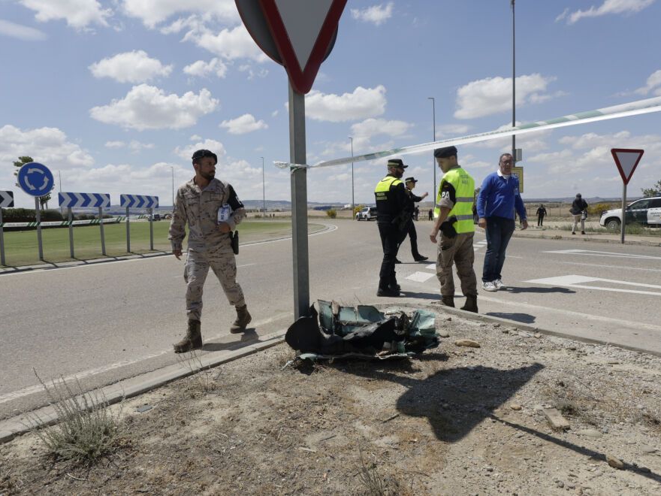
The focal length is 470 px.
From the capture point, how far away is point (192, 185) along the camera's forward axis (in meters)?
4.54

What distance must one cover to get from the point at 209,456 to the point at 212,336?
2723 mm

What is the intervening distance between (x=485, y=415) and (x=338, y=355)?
3.45 ft

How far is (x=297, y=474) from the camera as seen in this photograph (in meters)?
1.98

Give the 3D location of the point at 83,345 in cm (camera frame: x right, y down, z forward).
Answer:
(-244, 96, 456)

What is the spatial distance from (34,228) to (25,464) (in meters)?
35.3

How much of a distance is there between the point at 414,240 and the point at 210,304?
5.45m

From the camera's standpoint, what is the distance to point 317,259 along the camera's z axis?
11.3m

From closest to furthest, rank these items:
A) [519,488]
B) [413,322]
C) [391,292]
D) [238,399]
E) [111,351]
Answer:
[519,488]
[238,399]
[413,322]
[111,351]
[391,292]

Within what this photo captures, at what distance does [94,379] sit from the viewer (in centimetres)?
356

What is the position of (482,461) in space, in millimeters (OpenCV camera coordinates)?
(663, 932, 2047)

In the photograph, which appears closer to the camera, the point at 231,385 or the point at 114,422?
the point at 114,422

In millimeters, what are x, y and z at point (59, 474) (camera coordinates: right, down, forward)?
(-1189, 994, 2028)

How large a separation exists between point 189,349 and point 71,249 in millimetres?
10066

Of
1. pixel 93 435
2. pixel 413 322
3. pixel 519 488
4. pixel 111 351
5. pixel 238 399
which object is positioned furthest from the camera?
pixel 111 351

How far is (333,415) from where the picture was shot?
97.5 inches

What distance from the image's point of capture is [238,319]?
482 centimetres

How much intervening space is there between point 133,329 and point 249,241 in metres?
12.8

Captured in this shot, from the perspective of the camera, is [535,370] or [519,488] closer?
[519,488]

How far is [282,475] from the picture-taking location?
198cm

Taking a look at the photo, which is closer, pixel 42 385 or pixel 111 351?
pixel 42 385

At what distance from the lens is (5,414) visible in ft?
9.85

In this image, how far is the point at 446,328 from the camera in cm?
402
